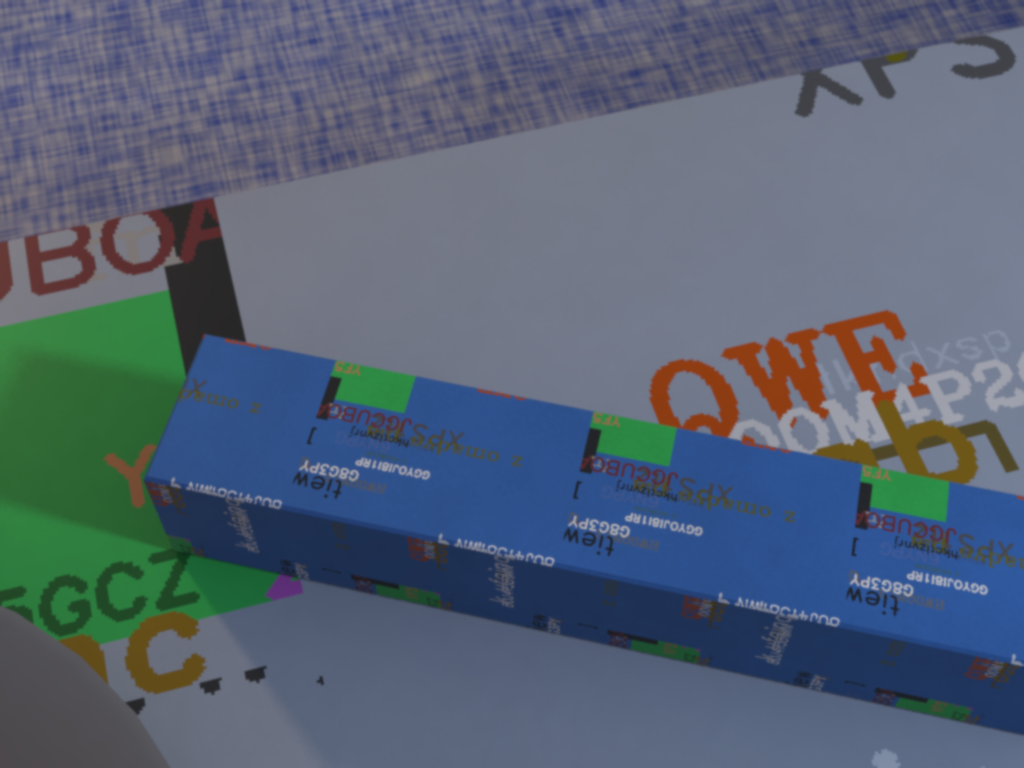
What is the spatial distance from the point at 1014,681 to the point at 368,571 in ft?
0.470

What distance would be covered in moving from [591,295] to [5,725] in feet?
0.596

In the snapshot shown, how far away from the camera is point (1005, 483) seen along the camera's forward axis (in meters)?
0.371

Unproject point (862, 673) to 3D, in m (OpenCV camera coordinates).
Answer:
(0.077, 0.064, 0.328)

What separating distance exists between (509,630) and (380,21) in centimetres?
114.2

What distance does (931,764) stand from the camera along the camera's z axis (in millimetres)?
332

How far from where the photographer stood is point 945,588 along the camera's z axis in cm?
31.5

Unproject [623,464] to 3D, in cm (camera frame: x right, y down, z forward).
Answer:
(2.5, 1.8, 33.1)

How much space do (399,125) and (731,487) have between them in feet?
3.460

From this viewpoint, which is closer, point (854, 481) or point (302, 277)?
point (854, 481)

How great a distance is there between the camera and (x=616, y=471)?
0.330 m

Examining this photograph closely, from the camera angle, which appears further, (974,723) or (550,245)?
(550,245)

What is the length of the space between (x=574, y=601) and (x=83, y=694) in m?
0.108

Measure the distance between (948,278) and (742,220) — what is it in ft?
0.190

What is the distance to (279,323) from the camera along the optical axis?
1.299 feet

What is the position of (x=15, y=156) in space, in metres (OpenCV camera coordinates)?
(-0.440, -0.201, 1.319)

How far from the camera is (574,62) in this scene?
1.383 m

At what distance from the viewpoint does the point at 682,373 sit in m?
0.388

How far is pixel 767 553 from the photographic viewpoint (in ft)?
1.049

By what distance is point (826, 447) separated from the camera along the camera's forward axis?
1.234ft
